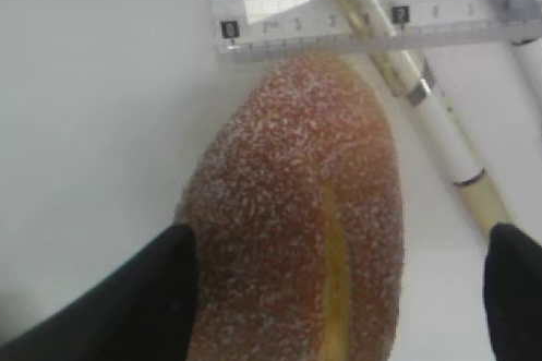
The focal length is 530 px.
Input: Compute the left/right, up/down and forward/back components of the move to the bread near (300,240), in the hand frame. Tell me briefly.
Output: 0.01 metres to the left, 0.01 metres up and 0.00 metres back.
